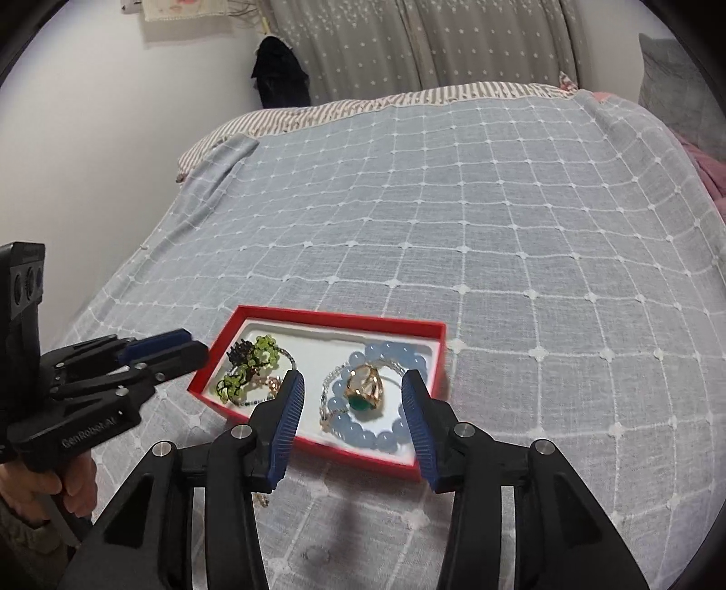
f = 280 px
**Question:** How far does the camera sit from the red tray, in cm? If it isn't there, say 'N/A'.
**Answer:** ~19.8cm

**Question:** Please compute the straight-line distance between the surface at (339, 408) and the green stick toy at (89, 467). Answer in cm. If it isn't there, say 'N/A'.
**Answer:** N/A

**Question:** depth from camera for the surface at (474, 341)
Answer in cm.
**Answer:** ~21.9cm

